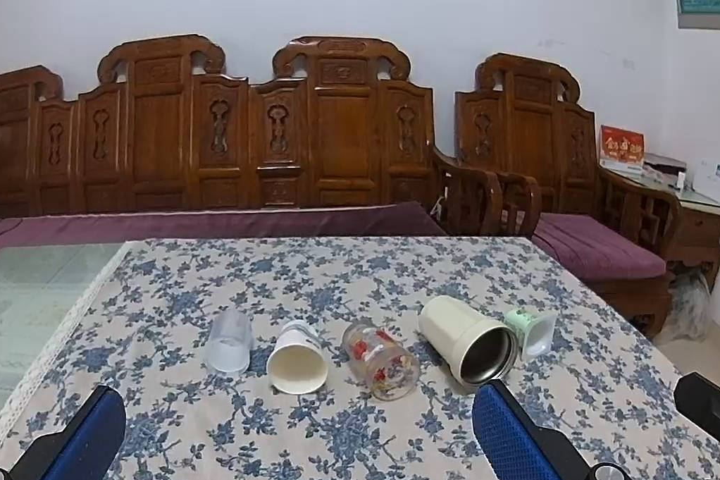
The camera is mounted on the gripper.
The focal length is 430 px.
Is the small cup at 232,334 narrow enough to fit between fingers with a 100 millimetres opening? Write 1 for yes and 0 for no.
1

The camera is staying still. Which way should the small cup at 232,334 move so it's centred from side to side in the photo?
Right.

